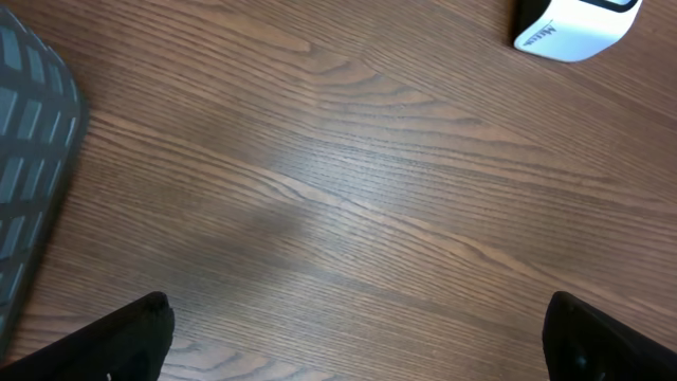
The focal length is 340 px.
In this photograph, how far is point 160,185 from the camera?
0.948 ft

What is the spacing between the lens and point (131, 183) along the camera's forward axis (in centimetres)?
28.5

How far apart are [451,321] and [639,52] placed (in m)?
0.38

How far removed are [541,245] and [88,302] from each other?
43.4 centimetres

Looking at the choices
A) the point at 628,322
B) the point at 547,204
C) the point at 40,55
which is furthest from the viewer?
the point at 628,322

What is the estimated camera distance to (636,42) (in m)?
0.39

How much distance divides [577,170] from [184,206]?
0.41 meters

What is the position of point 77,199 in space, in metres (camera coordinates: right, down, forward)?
(-0.214, 0.006, 0.277)

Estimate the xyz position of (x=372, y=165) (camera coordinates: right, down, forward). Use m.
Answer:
(0.030, -0.025, 0.327)

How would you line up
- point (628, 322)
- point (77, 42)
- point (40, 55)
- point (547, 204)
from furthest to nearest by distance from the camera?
point (628, 322)
point (547, 204)
point (77, 42)
point (40, 55)

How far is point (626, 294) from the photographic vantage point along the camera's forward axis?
393mm

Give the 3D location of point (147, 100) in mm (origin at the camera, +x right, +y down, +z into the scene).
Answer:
(-162, -77, 286)

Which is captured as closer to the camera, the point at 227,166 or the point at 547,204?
the point at 227,166

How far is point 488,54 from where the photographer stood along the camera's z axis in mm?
351

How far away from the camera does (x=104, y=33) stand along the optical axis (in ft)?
0.91

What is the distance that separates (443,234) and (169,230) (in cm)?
25.4

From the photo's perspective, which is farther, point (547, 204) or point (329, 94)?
point (547, 204)

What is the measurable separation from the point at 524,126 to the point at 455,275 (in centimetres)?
17.3

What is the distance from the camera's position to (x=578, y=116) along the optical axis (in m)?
0.38

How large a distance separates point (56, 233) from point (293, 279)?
0.643 ft

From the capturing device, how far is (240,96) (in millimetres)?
301

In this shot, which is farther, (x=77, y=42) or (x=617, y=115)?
(x=617, y=115)

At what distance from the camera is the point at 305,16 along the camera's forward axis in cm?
31.2
